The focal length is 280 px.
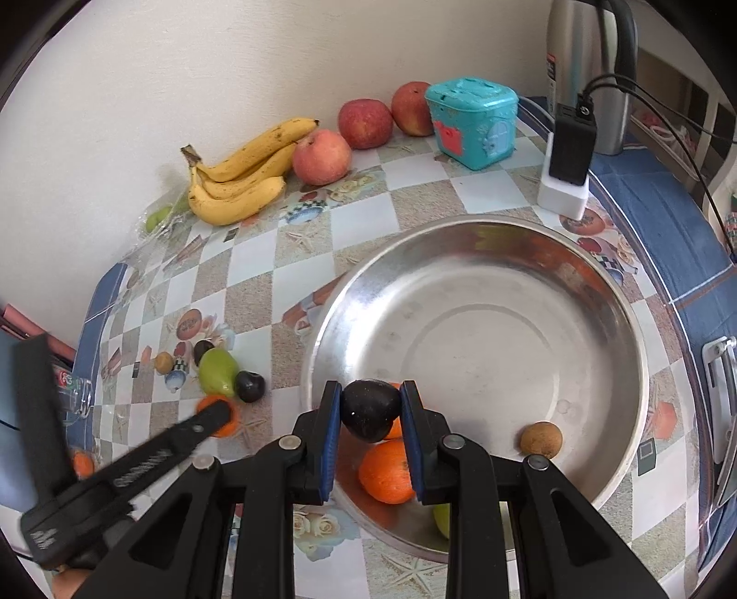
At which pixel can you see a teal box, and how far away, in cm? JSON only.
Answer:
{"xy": [472, 122], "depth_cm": 20.7}

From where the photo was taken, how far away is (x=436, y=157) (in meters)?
0.289

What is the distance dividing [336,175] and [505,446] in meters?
0.320

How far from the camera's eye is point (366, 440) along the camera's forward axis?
0.376 ft

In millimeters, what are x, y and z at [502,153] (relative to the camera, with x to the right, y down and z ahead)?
(150, -182, 250)

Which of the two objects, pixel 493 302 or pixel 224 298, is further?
pixel 224 298

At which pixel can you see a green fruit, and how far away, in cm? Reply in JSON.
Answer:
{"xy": [442, 519], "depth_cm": 12.1}

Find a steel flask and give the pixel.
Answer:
(585, 69)

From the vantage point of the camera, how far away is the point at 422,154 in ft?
0.984

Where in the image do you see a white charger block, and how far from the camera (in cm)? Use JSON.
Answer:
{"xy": [565, 184], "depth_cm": 19.1}

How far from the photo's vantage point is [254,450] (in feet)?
0.681

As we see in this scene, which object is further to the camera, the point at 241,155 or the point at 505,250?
the point at 241,155

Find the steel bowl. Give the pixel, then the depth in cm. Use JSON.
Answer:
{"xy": [576, 286], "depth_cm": 16.8}

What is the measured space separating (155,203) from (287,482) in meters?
0.619

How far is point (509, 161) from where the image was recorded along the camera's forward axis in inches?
10.17

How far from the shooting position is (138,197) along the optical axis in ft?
1.336

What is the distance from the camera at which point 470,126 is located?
212mm

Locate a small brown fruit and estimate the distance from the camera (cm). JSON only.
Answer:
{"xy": [541, 440], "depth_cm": 13.1}

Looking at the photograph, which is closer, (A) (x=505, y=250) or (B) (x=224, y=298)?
(A) (x=505, y=250)

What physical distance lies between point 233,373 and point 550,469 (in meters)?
0.232

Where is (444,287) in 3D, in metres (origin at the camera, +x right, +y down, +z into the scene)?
(0.061, -0.023, 0.217)

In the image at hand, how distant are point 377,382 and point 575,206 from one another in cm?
24.1

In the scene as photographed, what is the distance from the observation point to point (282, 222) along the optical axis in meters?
0.313
